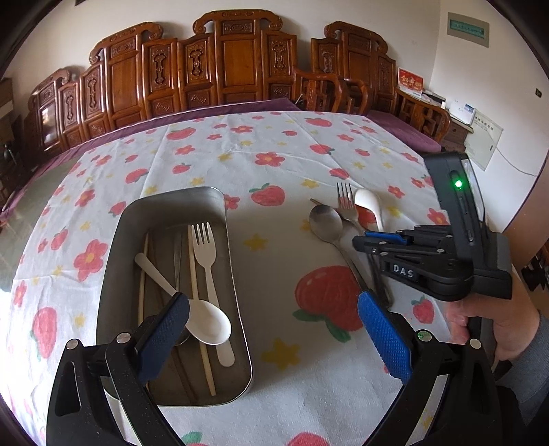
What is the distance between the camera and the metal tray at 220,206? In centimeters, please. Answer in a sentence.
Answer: The estimated depth of the metal tray at 220,206 from the camera is 22.8 centimeters.
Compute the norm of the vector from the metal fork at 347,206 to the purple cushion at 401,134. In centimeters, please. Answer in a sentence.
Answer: Between the metal fork at 347,206 and the purple cushion at 401,134, the distance is 89.1 centimeters.
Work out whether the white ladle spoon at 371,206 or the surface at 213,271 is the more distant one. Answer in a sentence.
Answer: Of the white ladle spoon at 371,206 and the surface at 213,271, the one sitting further away is the white ladle spoon at 371,206.
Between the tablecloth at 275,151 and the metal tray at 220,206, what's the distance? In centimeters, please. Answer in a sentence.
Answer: The straight-line distance between the tablecloth at 275,151 and the metal tray at 220,206 is 22.3 centimeters.
